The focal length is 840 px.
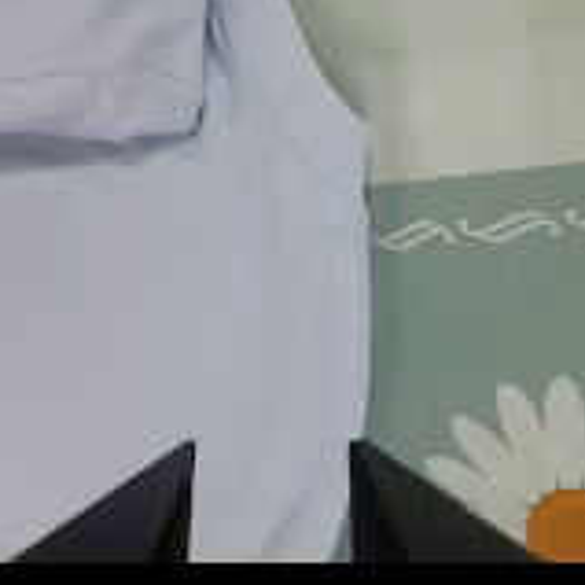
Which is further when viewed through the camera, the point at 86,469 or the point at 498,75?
the point at 86,469

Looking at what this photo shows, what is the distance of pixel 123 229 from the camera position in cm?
34.9

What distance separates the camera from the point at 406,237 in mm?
304

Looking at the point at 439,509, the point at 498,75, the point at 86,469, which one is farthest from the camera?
the point at 86,469

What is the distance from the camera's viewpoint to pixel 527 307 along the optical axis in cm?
29.4

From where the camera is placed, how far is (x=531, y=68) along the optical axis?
0.272m

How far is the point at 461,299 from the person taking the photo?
0.302 m

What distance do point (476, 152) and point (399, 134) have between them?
0.027 meters

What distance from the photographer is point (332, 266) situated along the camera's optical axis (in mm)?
318

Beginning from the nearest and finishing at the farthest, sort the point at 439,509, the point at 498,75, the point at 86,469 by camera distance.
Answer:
1. the point at 439,509
2. the point at 498,75
3. the point at 86,469

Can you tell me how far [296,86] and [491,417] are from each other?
13.9 centimetres

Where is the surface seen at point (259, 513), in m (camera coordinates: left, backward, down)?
(0.014, -0.362, 0.095)

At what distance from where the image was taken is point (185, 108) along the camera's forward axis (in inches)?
12.70

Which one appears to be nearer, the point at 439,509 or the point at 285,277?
the point at 439,509

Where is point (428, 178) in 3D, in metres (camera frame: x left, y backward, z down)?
(-0.047, -0.295, -0.040)

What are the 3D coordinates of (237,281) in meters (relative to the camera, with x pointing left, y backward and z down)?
(0.022, -0.336, -0.004)

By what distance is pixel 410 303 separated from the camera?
31.0 centimetres

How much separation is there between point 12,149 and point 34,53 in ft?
0.141

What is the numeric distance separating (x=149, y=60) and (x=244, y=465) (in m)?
0.171

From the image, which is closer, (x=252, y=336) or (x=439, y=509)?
(x=439, y=509)

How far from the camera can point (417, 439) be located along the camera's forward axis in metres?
0.323

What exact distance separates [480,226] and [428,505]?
0.511ft

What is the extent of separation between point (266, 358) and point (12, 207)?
0.435ft
